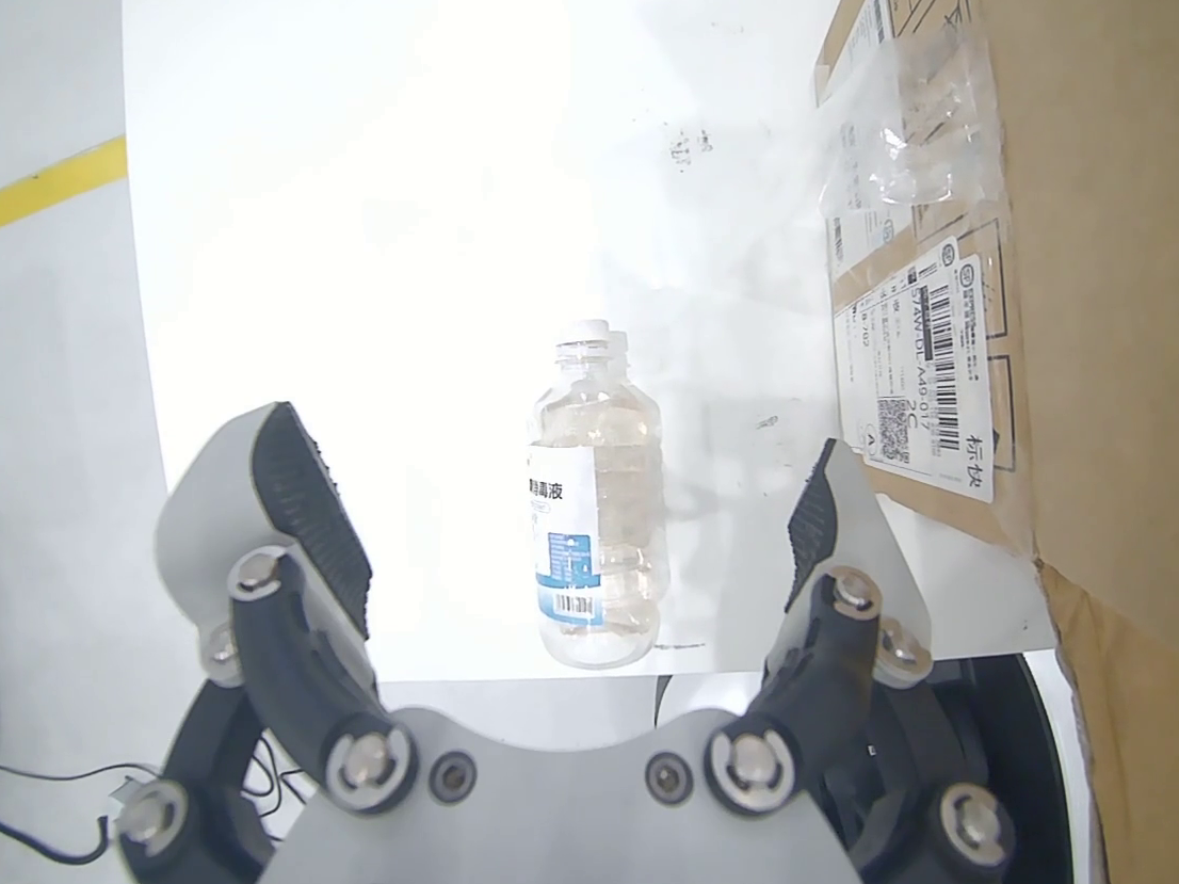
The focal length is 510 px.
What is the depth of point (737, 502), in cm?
30.1
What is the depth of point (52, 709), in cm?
119.3
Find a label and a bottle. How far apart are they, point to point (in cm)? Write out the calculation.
Label: pixel (914, 341), depth ≈ 19.0 cm
Bottle: pixel (601, 567), depth ≈ 25.3 cm
Offset across the image ≈ 15.4 cm
Depth offset = 25.3 - 19.0 = 6.3 cm
Straight-line distance = √(offset across the image² + depth offset²) = √(15.4² + 6.3²) = 16.6 cm
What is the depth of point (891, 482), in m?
0.219
